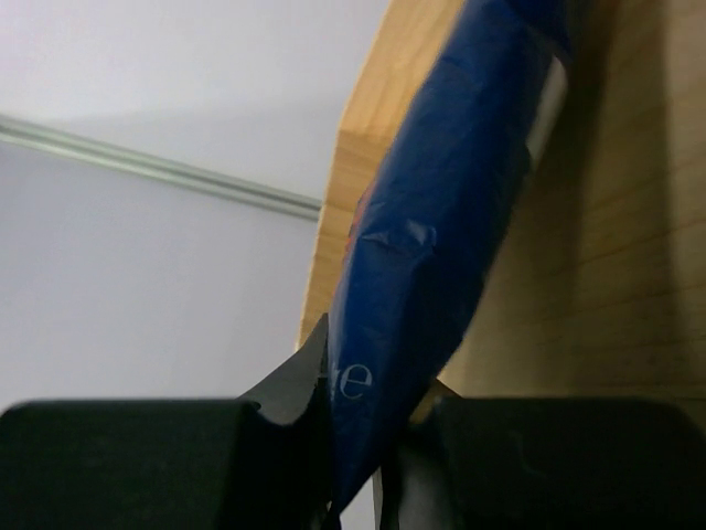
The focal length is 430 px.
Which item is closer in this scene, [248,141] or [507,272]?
[507,272]

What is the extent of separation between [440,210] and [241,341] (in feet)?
2.063

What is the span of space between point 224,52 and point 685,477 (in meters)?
0.518

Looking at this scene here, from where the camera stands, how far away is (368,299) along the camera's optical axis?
0.086m

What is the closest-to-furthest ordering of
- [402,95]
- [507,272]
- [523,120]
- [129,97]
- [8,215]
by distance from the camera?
[523,120] → [507,272] → [402,95] → [129,97] → [8,215]

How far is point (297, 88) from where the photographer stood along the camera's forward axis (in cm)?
49.2

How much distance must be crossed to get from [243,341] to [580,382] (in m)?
0.614

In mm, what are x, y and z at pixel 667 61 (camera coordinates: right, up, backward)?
(77, 52, -106)

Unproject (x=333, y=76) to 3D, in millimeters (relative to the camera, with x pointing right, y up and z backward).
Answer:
(-26, 208, -464)

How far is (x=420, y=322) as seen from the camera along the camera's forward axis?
85 mm

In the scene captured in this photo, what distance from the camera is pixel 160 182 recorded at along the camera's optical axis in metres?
0.700

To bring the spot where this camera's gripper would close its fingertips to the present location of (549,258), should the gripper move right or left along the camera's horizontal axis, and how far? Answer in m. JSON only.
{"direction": "right", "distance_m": 0.064}

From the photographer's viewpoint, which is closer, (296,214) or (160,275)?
(160,275)

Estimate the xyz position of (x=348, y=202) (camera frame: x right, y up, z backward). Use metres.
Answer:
(-0.006, 0.046, -0.298)

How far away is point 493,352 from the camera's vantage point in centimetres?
16.2

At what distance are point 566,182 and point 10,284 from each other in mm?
742

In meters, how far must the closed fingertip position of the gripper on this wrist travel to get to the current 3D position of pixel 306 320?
0.127

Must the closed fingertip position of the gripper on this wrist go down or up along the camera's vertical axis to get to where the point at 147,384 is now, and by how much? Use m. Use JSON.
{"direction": "down", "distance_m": 0.149}

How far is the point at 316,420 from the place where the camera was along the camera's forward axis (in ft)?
0.241

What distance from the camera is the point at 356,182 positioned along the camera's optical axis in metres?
0.304

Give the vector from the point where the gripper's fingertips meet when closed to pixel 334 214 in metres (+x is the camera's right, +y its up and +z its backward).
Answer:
(-0.014, 0.057, -0.146)

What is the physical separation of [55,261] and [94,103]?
239 mm

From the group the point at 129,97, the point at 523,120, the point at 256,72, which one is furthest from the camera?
the point at 129,97

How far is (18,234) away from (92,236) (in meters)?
0.098

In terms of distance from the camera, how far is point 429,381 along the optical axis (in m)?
0.085

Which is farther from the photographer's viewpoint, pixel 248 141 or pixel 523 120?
pixel 248 141

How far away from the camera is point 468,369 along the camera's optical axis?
176 millimetres
